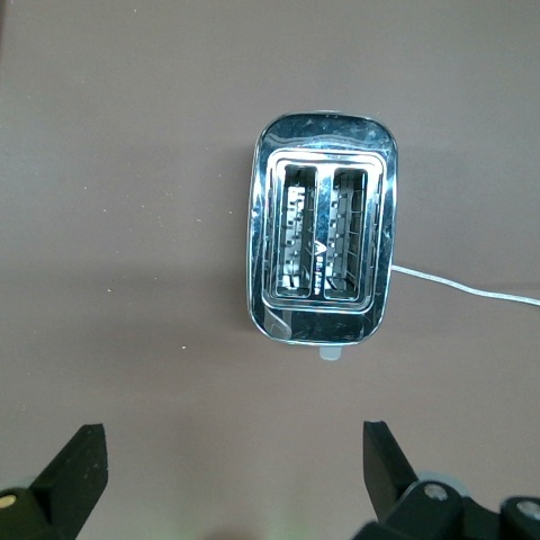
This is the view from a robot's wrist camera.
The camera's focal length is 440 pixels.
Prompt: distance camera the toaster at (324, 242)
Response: 46.2 cm.

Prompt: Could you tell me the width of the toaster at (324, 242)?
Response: 15.1 cm.

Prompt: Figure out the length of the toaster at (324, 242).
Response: 24.4 cm.

